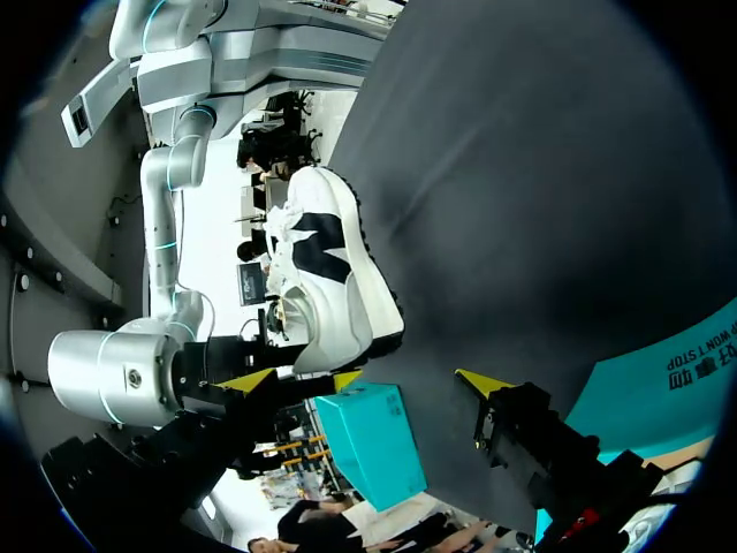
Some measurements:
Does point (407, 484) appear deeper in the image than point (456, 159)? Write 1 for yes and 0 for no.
1

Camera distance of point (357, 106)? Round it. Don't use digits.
forty-eight centimetres

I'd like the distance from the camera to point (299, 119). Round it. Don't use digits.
three hundred forty-eight centimetres

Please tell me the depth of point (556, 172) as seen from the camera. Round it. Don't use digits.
sixteen centimetres

